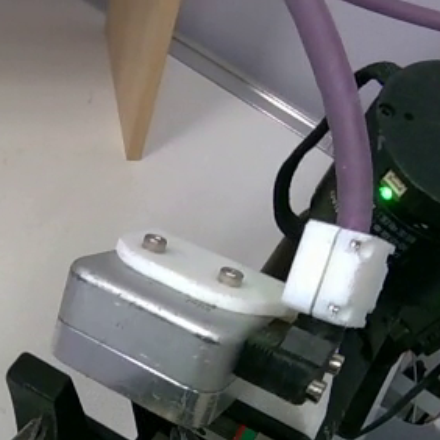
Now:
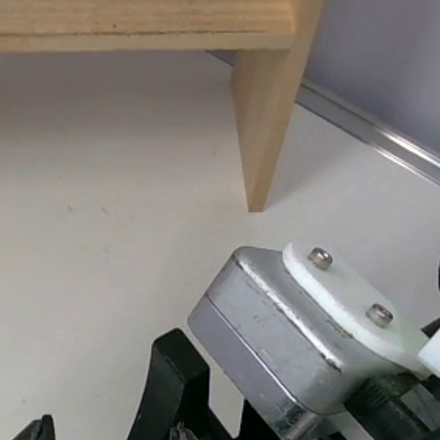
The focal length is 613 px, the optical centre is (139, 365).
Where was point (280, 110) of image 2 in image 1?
[156, 49]
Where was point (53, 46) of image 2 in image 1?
out of view
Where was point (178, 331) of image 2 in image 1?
moved
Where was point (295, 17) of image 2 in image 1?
out of view
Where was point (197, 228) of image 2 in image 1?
[75, 175]
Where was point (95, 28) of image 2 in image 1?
out of view
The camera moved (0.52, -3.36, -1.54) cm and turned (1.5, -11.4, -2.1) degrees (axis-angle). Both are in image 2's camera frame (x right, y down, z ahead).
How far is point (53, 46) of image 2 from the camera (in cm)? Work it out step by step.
Same point in image 1: out of view, so can't triangulate
Estimated depth ≈ 46.1 cm
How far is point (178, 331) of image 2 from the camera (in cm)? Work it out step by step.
Same point in image 1: it moved, so can't triangulate
Estimated depth ≈ 20.0 cm
